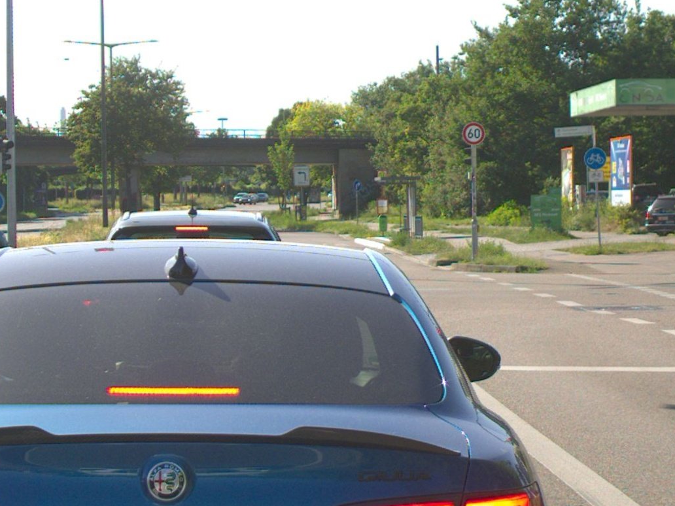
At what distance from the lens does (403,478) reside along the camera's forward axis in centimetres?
464

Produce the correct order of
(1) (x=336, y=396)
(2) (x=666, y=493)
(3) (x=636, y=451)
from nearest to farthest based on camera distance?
1. (1) (x=336, y=396)
2. (2) (x=666, y=493)
3. (3) (x=636, y=451)

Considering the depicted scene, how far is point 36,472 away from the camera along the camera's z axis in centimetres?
457

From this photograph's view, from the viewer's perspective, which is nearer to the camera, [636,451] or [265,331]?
[265,331]

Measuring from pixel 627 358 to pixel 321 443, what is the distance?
18.2 m

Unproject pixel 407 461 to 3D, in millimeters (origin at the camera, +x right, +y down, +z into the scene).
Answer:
(151, 446, 4827)

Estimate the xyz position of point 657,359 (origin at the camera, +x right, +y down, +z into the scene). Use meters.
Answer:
(3.22, 1.06, 22.67)

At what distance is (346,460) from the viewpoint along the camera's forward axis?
15.0 ft

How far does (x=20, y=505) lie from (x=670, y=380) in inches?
632

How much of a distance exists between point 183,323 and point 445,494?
82cm

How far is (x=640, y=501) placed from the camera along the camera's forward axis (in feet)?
38.8

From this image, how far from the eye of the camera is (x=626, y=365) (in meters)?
21.7

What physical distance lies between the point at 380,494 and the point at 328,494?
0.11m

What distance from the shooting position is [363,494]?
459cm

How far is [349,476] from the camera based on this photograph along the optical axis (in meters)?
4.58

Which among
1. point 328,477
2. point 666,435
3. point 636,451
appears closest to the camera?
point 328,477

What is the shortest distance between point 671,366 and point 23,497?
17.6 m

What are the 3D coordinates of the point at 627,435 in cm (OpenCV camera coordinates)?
(197, 123, 1529)

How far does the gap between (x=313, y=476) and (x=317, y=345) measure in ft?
1.82

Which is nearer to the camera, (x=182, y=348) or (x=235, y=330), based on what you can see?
(x=182, y=348)

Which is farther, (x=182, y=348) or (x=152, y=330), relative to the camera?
(x=152, y=330)

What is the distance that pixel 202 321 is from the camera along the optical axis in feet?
16.4

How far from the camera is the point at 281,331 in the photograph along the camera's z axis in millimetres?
5277
